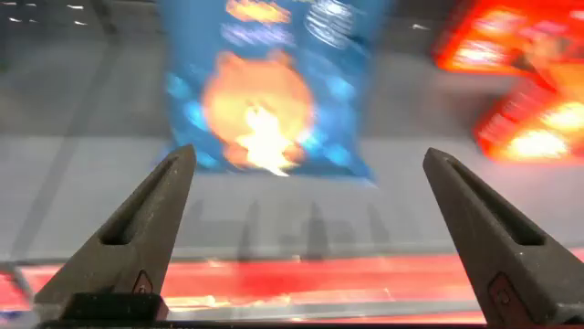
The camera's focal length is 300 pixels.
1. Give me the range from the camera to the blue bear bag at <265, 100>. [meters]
Its depth is about 0.235 meters.
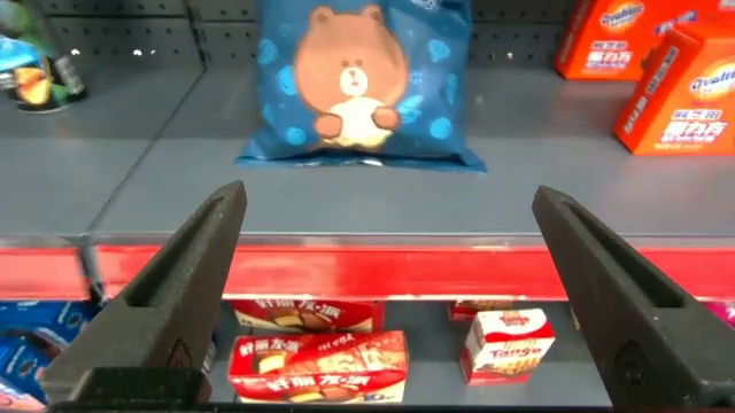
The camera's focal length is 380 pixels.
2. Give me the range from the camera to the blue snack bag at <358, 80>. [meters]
Its depth is about 0.277 meters.
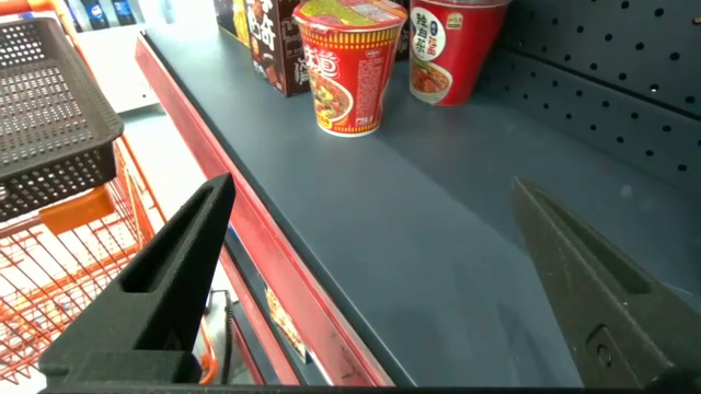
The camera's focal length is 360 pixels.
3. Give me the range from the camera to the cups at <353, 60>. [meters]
Its depth is about 0.279 meters.
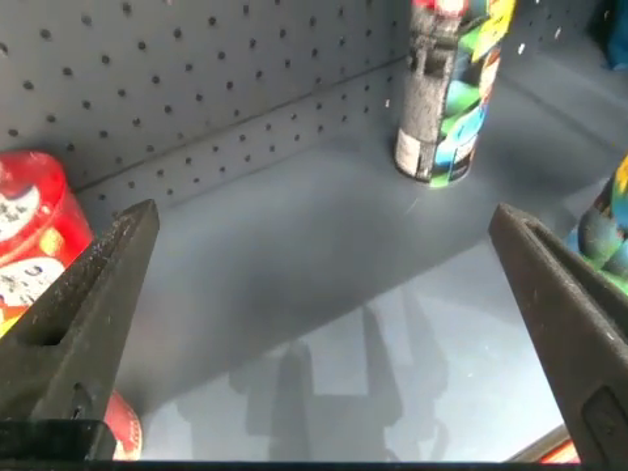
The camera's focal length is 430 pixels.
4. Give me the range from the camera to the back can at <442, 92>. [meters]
Its depth is about 0.297 meters.
